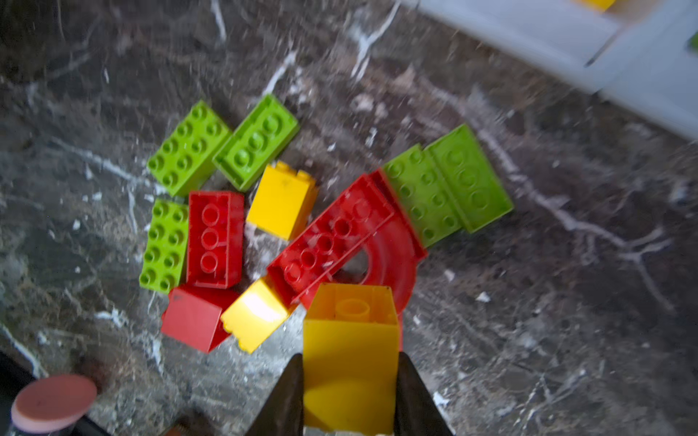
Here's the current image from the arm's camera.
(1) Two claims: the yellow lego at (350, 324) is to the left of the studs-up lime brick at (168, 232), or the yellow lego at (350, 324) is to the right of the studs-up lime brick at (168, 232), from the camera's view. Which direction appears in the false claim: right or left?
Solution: left
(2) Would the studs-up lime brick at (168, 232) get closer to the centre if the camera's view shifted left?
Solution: yes
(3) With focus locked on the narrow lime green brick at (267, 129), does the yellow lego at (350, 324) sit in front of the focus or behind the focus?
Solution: in front of the focus
